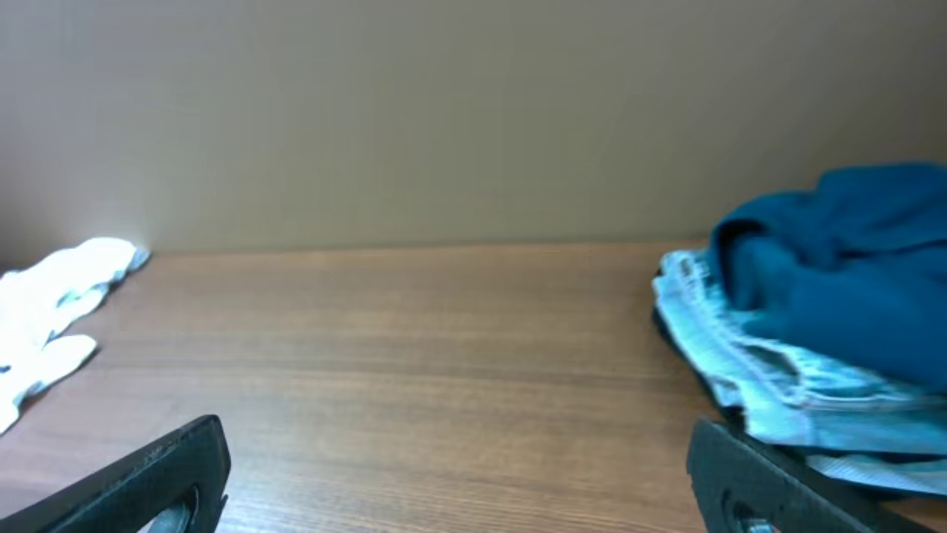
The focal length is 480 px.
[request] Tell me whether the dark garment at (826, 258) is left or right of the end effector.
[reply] Right.
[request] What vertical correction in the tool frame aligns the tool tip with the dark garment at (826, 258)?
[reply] 6.0 cm down.
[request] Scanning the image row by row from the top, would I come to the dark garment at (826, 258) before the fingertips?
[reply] Yes.
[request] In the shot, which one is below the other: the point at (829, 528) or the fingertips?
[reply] The point at (829, 528).
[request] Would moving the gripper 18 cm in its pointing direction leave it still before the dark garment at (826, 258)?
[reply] Yes.
